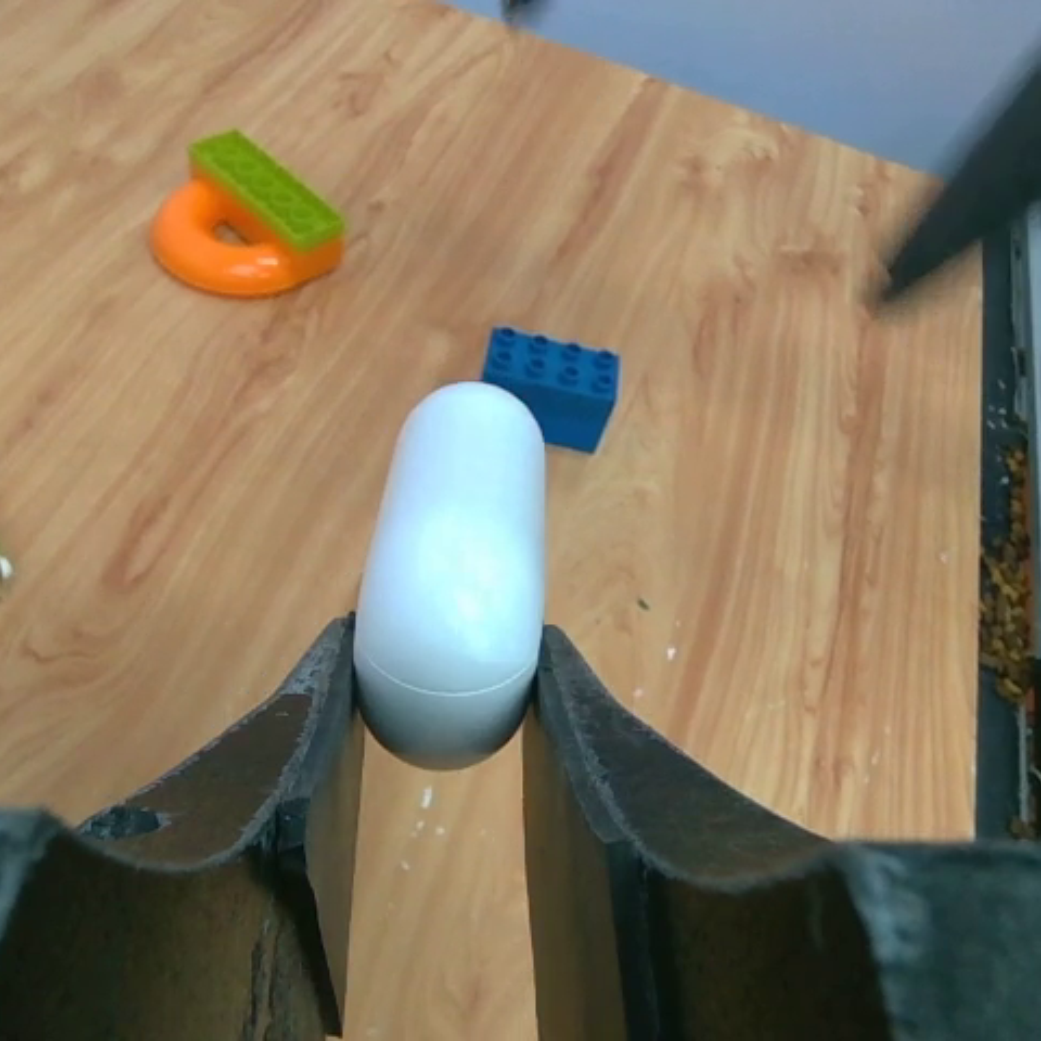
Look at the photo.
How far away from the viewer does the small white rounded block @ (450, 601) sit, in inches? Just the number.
4.5

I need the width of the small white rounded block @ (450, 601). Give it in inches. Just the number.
0.9

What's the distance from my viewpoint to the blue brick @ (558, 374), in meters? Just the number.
0.438

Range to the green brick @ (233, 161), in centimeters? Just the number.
50.5

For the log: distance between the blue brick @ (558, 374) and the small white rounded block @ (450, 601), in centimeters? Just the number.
33.6

